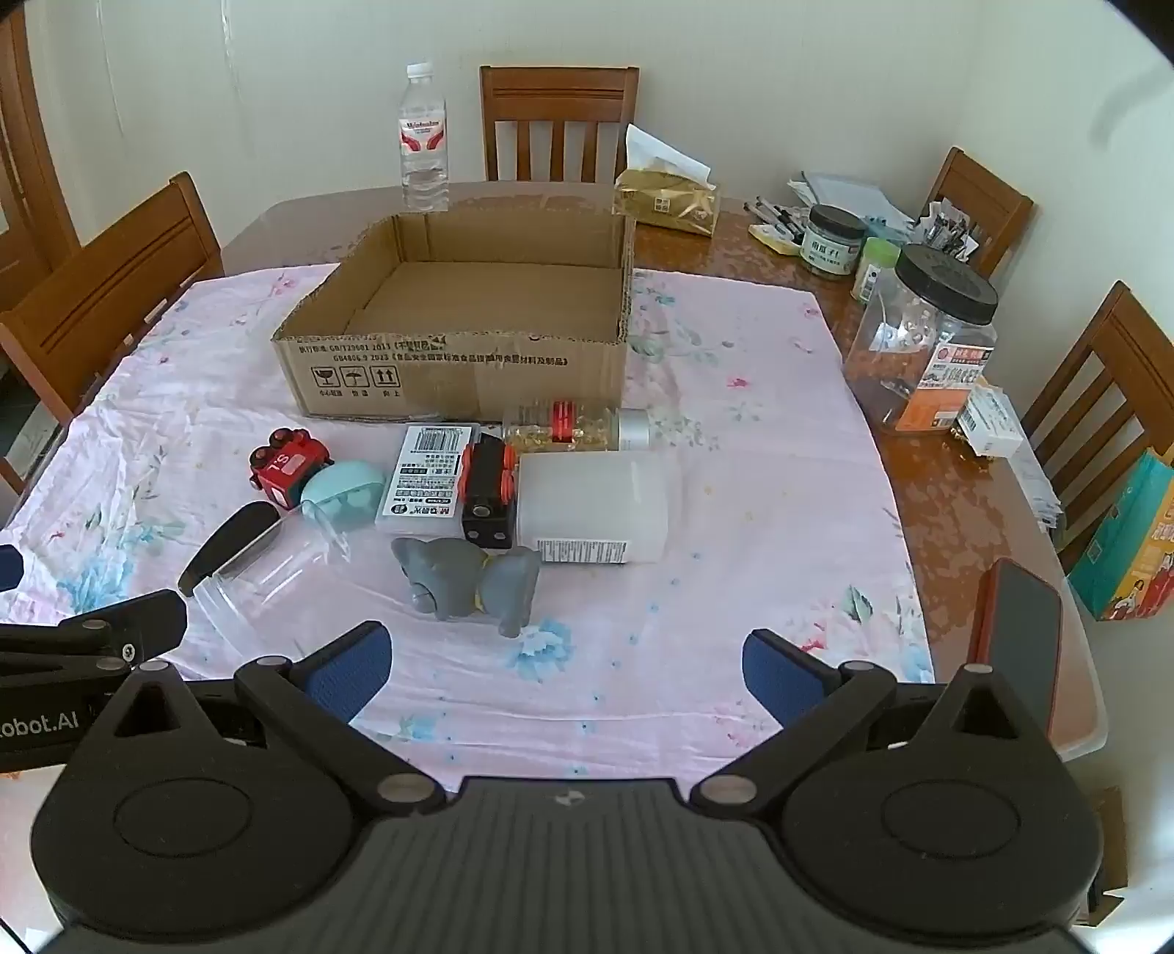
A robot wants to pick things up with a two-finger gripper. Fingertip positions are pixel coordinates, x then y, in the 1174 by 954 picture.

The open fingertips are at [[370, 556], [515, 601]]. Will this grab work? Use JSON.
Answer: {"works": false, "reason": "finger_hits_object"}

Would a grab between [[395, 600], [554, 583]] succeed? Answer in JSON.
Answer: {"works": true}

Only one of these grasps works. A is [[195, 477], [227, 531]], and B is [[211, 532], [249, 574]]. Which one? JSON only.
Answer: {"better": "B", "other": "finger_hits_object"}

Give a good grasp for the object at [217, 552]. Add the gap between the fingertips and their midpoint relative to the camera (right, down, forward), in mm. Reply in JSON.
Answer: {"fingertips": [[222, 506], [242, 597]], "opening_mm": 83, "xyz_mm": [-223, 29, 311]}

